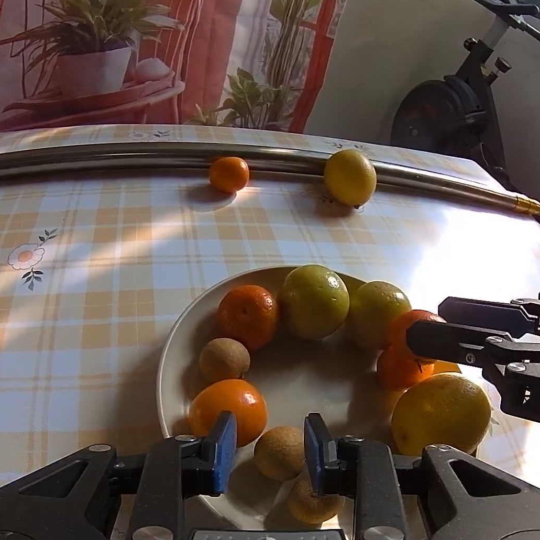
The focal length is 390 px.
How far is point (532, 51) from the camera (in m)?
0.882
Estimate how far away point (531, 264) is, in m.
0.428
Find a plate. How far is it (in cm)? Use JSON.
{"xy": [328, 376], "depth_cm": 24.6}
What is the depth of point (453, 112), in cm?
106.5
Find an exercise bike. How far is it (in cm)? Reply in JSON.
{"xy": [448, 117], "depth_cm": 109.3}
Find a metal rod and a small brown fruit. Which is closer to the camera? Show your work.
Metal rod: pixel (131, 156), depth ≈ 34.5 cm
Small brown fruit: pixel (223, 360), depth ≈ 21.1 cm
Comparison: 21.1 < 34.5
Answer: small brown fruit
